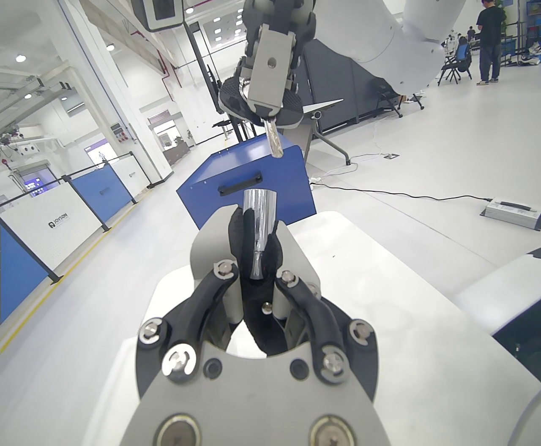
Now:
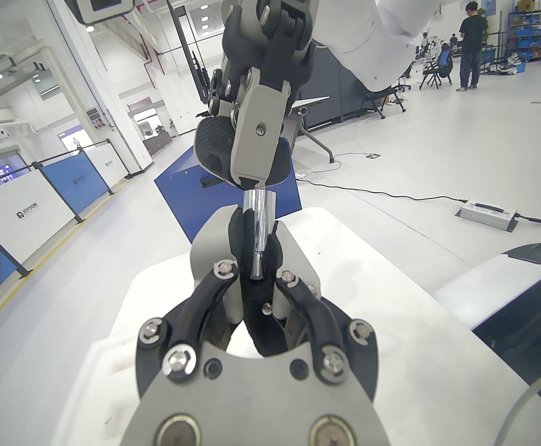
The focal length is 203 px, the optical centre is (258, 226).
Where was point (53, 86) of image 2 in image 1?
[79, 103]
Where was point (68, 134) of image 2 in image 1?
[93, 148]
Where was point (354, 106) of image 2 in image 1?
[370, 106]
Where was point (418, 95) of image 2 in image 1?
[436, 91]
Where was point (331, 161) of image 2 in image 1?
[347, 163]
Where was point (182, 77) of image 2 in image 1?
[198, 89]
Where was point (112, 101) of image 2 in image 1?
[133, 115]
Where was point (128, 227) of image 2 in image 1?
[151, 234]
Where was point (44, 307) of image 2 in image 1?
[73, 310]
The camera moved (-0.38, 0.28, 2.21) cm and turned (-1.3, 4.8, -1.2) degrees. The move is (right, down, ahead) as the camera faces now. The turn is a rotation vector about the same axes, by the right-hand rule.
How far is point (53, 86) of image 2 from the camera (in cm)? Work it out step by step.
In image 1: (79, 103)
Lens distortion: too large to triangulate
Depth ≈ 400.6 cm
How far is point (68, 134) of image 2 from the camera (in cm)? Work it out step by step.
In image 1: (93, 148)
Lens distortion: too large to triangulate
Depth ≈ 459.5 cm
